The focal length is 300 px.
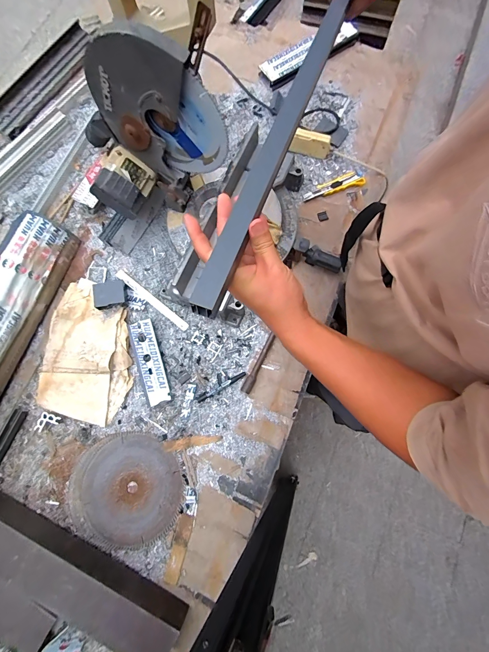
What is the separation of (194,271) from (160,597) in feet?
2.245

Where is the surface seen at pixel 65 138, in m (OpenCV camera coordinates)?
(-0.529, -0.555, 0.893)

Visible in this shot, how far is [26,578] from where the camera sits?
0.593 metres

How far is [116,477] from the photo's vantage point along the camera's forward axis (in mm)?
705

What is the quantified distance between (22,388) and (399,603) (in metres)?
1.546

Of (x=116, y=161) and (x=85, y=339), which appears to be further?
(x=85, y=339)

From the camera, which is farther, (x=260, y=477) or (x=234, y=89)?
(x=234, y=89)

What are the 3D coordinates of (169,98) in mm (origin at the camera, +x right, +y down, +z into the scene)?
(-119, -359, 478)

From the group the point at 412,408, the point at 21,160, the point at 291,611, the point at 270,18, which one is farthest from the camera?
the point at 270,18

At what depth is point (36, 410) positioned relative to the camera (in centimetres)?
74.9

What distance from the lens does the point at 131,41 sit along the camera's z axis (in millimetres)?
413

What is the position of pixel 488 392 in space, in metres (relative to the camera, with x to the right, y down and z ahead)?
(0.186, 0.051, 0.231)

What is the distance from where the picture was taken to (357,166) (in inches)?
34.09

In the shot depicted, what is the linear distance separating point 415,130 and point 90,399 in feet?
7.155

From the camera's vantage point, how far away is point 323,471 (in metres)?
1.281

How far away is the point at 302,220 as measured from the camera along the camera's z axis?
829 mm

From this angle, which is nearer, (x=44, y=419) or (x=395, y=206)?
(x=395, y=206)

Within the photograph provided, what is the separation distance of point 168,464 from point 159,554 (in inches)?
7.16

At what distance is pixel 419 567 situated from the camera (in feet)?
3.801

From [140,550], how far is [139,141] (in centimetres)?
86.1

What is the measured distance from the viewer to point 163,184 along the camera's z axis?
2.241ft

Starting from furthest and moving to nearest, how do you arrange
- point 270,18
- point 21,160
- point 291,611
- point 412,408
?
point 270,18, point 291,611, point 21,160, point 412,408

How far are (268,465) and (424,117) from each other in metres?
2.151
